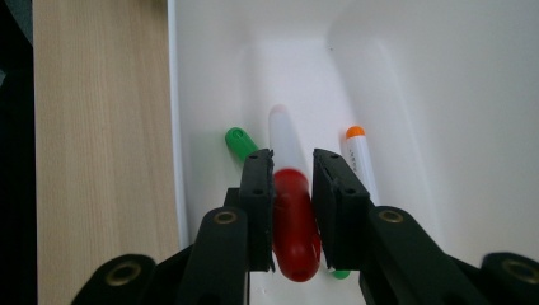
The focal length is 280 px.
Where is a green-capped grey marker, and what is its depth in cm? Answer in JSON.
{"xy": [240, 142], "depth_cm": 20.8}
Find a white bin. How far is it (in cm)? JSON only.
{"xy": [416, 69], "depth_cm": 23.1}
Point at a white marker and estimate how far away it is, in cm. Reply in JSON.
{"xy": [356, 140], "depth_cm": 21.5}
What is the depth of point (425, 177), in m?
0.220
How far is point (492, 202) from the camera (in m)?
0.181
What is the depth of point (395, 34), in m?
0.236
